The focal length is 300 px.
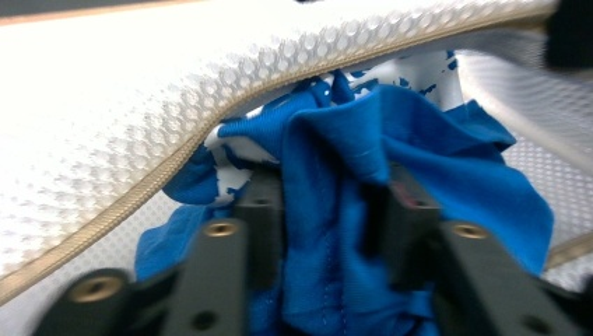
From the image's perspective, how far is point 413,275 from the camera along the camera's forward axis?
7.2 cm

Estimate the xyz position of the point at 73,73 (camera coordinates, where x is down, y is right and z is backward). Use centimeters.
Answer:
(-7.5, -17.6, -23.7)

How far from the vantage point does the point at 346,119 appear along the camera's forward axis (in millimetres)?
75

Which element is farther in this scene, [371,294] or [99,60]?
[99,60]

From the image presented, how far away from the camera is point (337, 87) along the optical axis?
0.283 ft

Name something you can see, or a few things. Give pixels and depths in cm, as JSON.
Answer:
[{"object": "blue cloth", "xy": [364, 178], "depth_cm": 8.1}]

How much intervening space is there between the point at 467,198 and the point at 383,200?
3.5 centimetres

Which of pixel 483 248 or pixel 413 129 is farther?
pixel 413 129

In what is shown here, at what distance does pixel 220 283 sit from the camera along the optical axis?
54 mm

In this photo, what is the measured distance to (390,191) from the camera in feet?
0.250

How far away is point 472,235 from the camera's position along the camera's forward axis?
65 millimetres

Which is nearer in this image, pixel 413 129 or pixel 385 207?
pixel 385 207

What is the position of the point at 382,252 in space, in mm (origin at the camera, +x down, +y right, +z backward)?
(23, 23, -82)

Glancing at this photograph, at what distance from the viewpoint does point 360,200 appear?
0.274 ft

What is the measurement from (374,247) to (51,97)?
9.57 inches

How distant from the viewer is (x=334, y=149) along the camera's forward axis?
80 mm

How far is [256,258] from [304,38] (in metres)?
0.056

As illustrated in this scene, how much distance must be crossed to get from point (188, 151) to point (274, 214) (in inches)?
1.21
